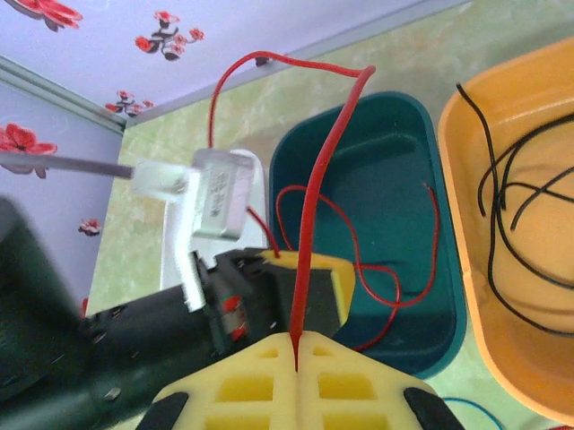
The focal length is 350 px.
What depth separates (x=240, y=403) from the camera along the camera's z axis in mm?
60

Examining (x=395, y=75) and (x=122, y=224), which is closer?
(x=395, y=75)

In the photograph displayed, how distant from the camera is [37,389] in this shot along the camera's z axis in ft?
0.45

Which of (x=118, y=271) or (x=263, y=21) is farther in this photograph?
(x=118, y=271)

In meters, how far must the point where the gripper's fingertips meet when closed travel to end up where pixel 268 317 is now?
0.07

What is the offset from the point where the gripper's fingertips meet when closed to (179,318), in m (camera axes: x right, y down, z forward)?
(-0.053, 0.012, 0.071)

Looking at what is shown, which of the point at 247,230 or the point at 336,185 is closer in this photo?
the point at 336,185

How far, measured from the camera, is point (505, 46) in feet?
1.07

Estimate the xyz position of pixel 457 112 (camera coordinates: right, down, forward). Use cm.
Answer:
(13.5, -8.3, 27.8)

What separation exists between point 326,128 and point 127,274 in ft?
1.39

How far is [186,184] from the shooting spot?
0.535 feet

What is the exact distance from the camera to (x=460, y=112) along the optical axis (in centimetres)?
27.9

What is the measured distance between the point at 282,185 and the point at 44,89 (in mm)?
557

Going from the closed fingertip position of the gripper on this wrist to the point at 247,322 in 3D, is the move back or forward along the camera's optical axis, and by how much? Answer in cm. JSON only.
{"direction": "forward", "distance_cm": 6.2}

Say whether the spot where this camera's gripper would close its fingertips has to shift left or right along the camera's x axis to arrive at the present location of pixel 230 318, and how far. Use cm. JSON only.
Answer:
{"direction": "left", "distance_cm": 2.8}

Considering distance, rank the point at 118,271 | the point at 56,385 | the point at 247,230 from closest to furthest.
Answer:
the point at 56,385 → the point at 247,230 → the point at 118,271

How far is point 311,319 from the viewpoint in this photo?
0.19 m

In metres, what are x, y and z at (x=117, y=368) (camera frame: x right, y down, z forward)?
(-0.075, 0.067, 0.150)

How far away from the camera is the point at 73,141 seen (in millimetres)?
694

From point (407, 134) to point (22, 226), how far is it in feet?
1.06

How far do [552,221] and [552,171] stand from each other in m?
0.04

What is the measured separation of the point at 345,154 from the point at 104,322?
0.981ft

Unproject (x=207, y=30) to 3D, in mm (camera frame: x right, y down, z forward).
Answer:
(-115, -261, 489)

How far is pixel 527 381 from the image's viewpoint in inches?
8.94

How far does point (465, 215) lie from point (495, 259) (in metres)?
0.06

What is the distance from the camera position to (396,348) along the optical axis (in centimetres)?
31.0

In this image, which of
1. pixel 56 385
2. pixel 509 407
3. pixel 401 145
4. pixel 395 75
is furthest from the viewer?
pixel 395 75
